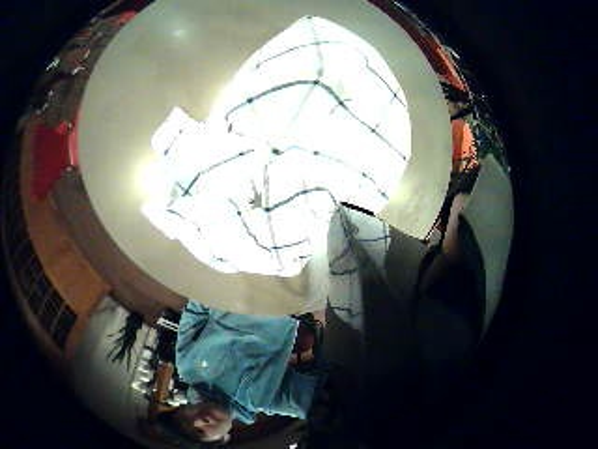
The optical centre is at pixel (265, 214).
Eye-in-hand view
The distance from pixel (228,272) to pixel (245,159) is 17.9 cm.
In camera coordinates, pixel (245,159) has a depth of 15.1 cm.
Measured from the camera, the farther of pixel (318,195) and pixel (161,236) is pixel (161,236).
From the lens, pixel (215,159) is about 15.1 cm away.
Pixel (137,238) has a depth from the camera of 21.0 cm.
Between pixel (249,156) and pixel (137,238), the distance is 25.3 cm.
The camera sees pixel (228,272) at a depth of 22.9 cm.
Seen from the camera, pixel (249,156) lies at a depth of 14.9 cm.
